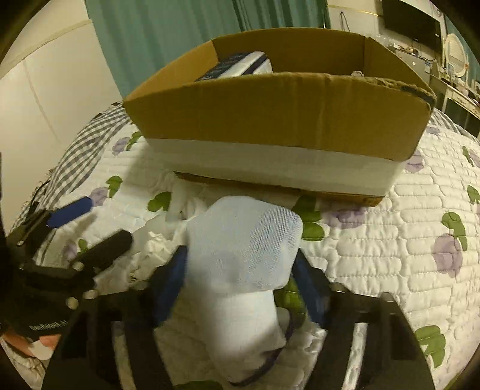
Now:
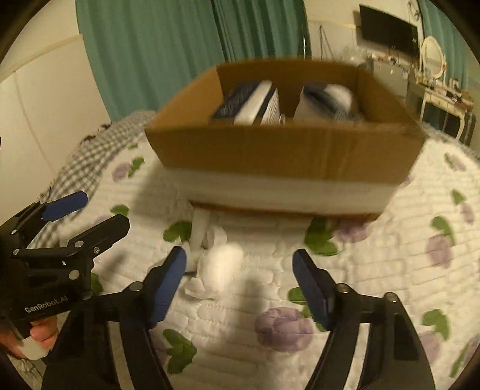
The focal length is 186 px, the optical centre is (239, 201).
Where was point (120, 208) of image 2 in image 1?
[114, 179]
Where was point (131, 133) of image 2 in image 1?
hidden
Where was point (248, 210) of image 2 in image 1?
[228, 181]
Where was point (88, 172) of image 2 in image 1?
[93, 147]
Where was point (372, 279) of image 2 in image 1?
[363, 276]
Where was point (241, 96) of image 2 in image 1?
[228, 64]
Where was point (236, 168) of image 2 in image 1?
[203, 132]
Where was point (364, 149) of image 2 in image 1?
[348, 107]
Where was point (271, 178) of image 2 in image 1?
[241, 143]
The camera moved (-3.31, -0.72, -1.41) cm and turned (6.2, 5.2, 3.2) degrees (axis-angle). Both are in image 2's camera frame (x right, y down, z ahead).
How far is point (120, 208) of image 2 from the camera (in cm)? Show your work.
Same point in image 1: (114, 179)
Lens distortion: too large to triangulate
Estimated depth ≈ 22.3 cm
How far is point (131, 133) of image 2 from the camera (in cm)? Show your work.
Same point in image 1: hidden, so can't triangulate
Estimated depth ≈ 37.3 cm
